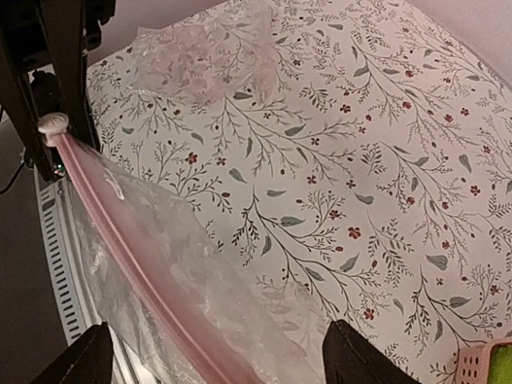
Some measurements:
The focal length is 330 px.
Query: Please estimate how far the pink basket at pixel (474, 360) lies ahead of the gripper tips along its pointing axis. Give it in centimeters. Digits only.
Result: 6.5
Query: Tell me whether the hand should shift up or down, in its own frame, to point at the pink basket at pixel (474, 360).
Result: down
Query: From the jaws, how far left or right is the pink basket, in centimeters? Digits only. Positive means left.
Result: -27.9
